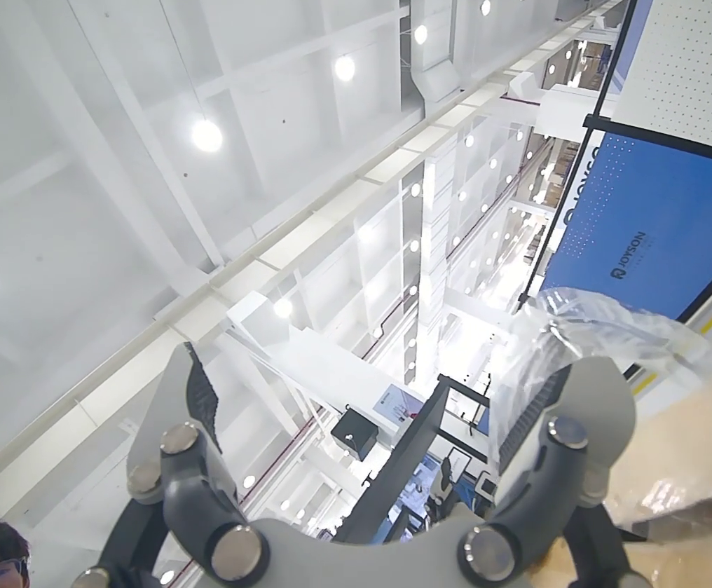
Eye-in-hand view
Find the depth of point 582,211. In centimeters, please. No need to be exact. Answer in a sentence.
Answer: Point 582,211 has a depth from the camera of 209 cm.
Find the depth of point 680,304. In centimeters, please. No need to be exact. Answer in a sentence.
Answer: Point 680,304 has a depth from the camera of 200 cm.
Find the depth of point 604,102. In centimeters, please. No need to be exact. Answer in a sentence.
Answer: Point 604,102 has a depth from the camera of 172 cm.
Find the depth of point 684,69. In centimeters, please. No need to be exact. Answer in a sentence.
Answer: Point 684,69 has a depth from the camera of 144 cm.
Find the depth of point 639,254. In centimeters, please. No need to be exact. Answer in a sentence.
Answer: Point 639,254 has a depth from the camera of 201 cm.
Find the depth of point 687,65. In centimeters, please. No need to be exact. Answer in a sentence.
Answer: Point 687,65 has a depth from the camera of 143 cm.
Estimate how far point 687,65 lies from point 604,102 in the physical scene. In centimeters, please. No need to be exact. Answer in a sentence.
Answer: The actual distance between point 604,102 and point 687,65 is close to 38 cm.
